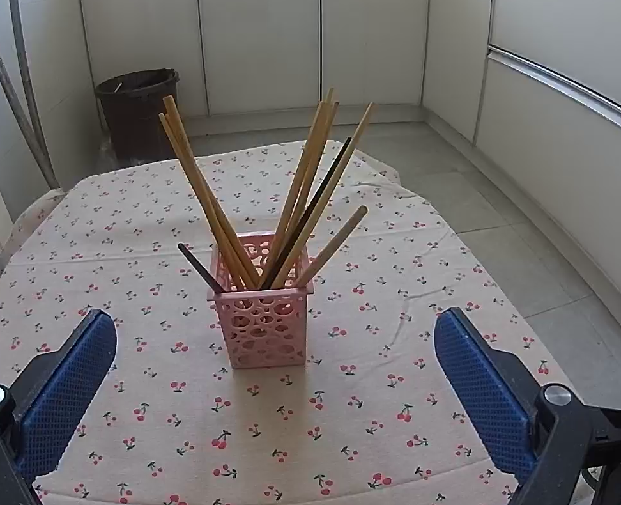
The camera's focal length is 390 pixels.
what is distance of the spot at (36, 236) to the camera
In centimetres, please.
47.9
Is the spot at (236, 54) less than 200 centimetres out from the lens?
Yes.
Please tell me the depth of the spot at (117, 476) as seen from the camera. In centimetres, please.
24.8
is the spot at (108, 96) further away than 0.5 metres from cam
Yes.
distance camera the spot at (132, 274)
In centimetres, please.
43.1
